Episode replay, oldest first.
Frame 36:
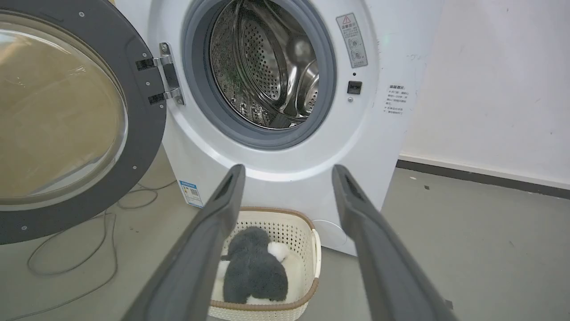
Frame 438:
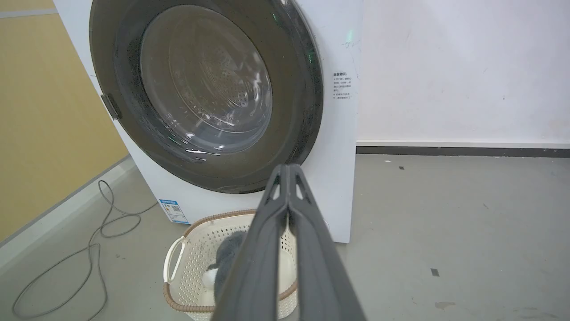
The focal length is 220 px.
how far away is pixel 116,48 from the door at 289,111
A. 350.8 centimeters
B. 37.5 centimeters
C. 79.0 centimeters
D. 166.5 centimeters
B.
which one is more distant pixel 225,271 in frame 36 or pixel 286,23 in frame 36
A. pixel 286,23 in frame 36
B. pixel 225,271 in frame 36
A.
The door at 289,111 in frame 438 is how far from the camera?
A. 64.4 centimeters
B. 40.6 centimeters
B.
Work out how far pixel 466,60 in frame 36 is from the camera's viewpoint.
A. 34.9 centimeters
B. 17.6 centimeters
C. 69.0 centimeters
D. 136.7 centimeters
C.
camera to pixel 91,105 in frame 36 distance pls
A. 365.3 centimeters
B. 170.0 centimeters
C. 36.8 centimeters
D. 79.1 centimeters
C.
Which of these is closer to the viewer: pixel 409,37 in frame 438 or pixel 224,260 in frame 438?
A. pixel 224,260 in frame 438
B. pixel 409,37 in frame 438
A.
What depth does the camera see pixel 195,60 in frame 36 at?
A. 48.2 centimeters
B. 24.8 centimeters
A.
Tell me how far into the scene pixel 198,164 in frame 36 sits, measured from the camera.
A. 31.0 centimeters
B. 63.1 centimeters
B.
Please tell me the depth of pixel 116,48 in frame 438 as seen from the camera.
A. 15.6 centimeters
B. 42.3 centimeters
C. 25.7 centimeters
B.
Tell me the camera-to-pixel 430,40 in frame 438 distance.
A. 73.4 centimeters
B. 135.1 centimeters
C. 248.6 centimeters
A.
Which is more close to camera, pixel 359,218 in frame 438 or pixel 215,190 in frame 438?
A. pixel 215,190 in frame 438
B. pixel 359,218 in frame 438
A.
